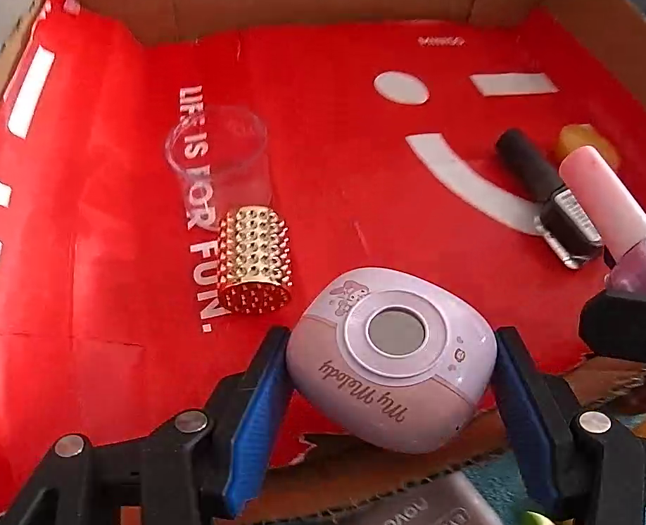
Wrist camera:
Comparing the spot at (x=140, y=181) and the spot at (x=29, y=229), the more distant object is the spot at (x=140, y=181).
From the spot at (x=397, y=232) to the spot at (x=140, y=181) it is 0.116 m.
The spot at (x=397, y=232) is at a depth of 0.178 m.
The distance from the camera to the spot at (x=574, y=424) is 0.070 m.
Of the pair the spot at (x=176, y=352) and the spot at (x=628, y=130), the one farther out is the spot at (x=628, y=130).
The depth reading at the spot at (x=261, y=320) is 0.155 m.
